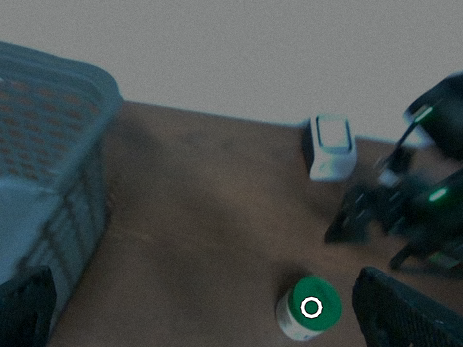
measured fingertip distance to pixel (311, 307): 0.375 m.
